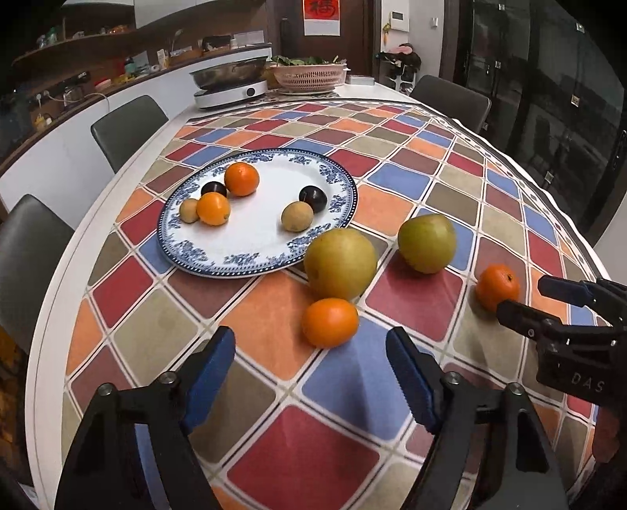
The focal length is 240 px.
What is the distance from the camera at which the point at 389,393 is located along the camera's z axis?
0.13 metres

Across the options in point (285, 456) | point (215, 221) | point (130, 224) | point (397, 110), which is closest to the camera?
point (285, 456)

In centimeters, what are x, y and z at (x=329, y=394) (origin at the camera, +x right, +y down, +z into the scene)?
(1.1, 7.8, 13.3)

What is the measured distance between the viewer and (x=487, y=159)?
0.35 metres

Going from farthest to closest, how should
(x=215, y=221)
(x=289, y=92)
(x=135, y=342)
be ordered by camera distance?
(x=289, y=92)
(x=215, y=221)
(x=135, y=342)

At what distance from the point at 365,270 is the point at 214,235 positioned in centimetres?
14.7

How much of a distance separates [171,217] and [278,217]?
12.3 cm

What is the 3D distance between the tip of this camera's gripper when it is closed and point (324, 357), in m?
0.03

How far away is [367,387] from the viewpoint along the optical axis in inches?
5.28

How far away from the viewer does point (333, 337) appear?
13.7 centimetres

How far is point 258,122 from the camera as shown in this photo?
442mm

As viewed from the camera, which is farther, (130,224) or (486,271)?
(130,224)

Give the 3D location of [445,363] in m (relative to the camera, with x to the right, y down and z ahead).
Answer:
(0.093, 0.067, 0.138)

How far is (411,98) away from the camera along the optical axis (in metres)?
0.67

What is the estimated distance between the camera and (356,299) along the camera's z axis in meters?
0.17

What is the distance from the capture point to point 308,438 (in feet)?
0.38

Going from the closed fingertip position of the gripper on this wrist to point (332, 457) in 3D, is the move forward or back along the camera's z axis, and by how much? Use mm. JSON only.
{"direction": "back", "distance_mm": 23}

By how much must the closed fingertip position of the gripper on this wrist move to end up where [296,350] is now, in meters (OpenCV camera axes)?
(-0.009, 0.020, 0.021)

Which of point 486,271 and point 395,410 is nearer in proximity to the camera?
point 395,410

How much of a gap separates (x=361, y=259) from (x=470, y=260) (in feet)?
0.42

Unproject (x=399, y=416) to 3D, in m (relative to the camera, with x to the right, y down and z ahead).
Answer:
(0.054, 0.091, 0.120)

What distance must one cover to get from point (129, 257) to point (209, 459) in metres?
0.22

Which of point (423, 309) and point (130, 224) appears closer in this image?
point (423, 309)

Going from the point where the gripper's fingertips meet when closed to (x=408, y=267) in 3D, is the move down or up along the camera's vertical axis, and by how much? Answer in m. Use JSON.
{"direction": "up", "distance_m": 0.034}

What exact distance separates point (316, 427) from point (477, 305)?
15.6cm

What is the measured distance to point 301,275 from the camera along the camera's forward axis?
190 mm

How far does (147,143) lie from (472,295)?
742mm
